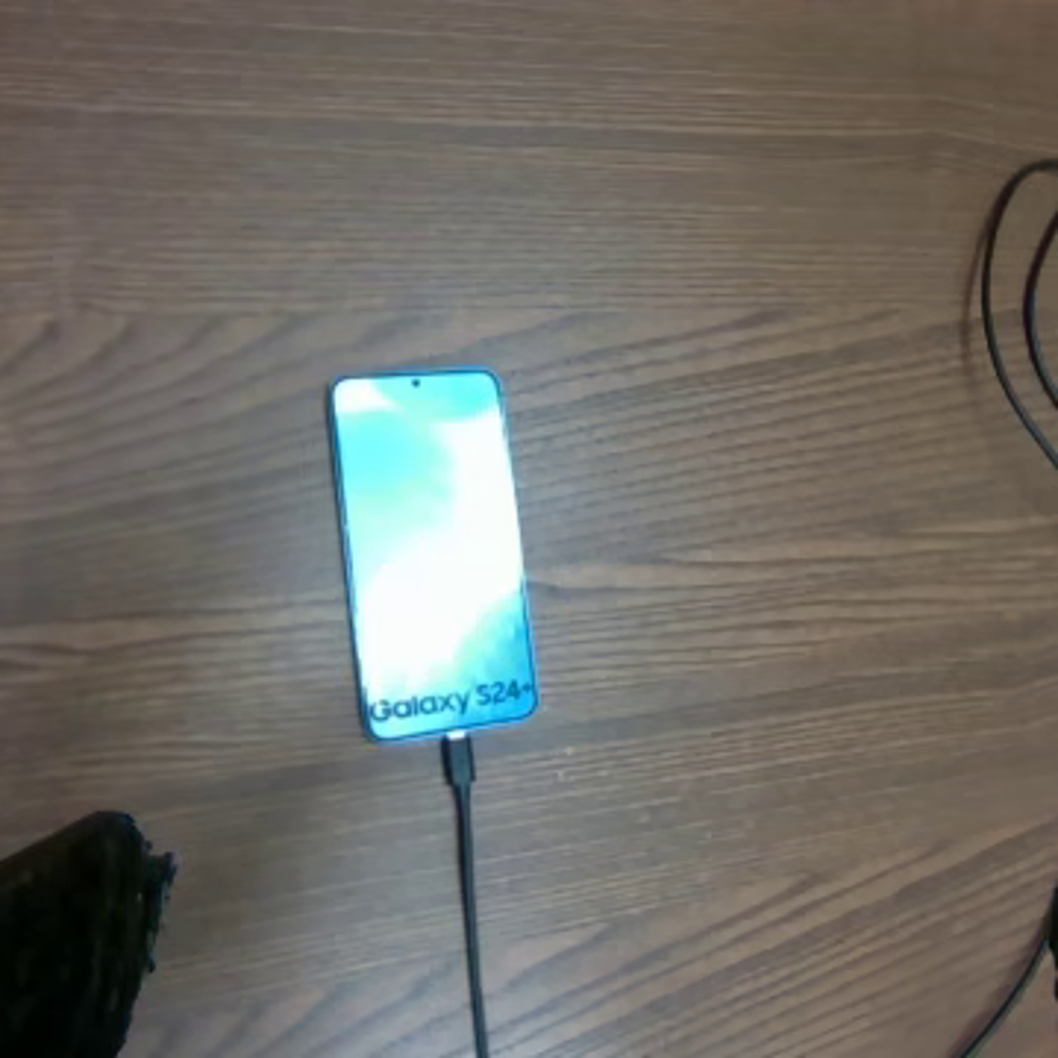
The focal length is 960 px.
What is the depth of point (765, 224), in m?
0.495
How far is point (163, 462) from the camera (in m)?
0.390
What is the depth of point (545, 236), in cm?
45.4
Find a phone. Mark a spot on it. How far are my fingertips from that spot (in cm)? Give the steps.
Where the fingertips would meet: pixel (610, 869), depth ≈ 9.5 cm
Phone: pixel (418, 421), depth ≈ 41.5 cm
Ahead = object depth - fingertip depth = 41.5 - 9.5 = 32.0 cm
Right of the fingertips ≈ -8.7 cm
Down from the fingertips ≈ -8.1 cm
Straight-line distance = √(ahead² + right² + down²) = √(32.0² + (-8.7)² + (-8.1)²) = 34.1 cm
